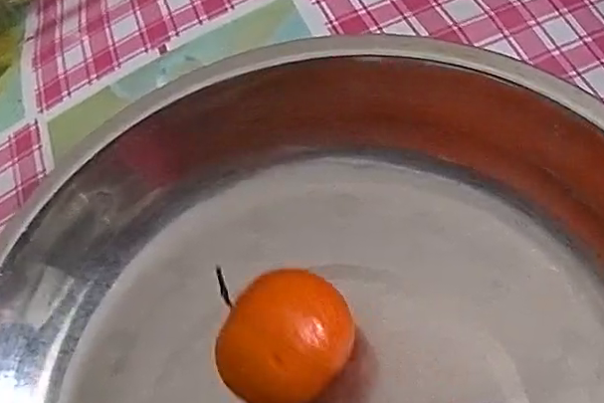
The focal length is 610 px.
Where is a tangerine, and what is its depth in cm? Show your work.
Pixel: (285, 338)
Opposite edges: (233, 390), (335, 288)
Apparent size = √((335 - 233)² + (390 - 288)²) = 144 px
True size ≈ 3.8 cm
Distance from the camera = focal length × true size / apparent size = 610 × 3.8 / 144 = 16.1 cm
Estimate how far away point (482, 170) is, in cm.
17.9
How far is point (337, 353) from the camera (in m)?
0.159
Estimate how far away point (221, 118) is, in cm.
18.6
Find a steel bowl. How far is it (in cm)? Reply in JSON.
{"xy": [516, 248], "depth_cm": 17.3}
